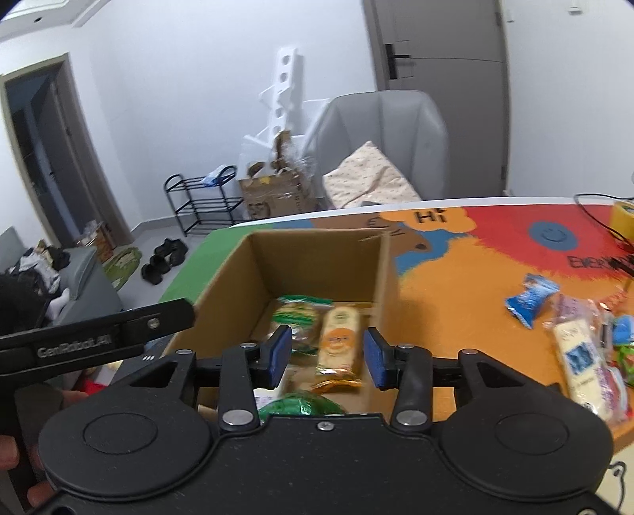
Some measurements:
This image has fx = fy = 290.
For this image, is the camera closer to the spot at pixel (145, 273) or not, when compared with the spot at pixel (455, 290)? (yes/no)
No
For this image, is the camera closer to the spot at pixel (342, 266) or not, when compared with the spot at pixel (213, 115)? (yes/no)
Yes
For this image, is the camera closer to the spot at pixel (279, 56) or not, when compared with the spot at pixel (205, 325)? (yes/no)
No
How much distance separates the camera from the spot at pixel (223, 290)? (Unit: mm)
276
